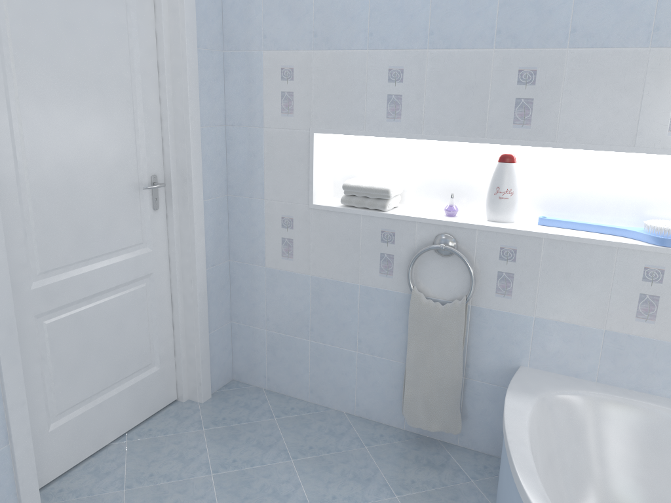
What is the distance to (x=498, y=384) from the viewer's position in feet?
7.94

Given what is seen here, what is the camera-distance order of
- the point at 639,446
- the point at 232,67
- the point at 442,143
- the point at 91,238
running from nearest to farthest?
1. the point at 639,446
2. the point at 91,238
3. the point at 442,143
4. the point at 232,67

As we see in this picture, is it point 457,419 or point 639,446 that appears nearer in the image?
point 639,446

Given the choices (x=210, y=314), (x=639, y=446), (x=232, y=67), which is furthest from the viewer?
(x=210, y=314)

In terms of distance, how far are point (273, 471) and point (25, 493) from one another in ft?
2.95

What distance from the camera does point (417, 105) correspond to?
230cm

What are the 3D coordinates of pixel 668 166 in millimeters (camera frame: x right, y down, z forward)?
(1216, -313, 2126)

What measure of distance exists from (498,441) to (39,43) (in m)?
2.34

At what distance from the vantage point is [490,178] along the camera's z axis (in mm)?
2430

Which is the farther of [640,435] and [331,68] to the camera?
[331,68]

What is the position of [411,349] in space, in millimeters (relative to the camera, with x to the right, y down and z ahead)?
(327, 420, 2489)

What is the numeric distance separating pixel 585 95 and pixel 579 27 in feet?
0.75

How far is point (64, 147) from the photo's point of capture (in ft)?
6.96

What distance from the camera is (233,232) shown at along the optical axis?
2.87 m

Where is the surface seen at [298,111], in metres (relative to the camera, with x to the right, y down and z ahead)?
(-0.16, -0.61, 2.55)

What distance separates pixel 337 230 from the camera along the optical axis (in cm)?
260

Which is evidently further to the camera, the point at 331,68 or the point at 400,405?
the point at 400,405

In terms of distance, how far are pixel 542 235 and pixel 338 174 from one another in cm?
99

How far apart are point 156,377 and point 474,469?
1.49 meters

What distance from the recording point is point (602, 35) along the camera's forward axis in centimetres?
196

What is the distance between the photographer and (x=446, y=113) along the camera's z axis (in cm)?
226

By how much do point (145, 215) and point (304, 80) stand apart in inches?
35.7

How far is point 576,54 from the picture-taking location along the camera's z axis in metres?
2.00
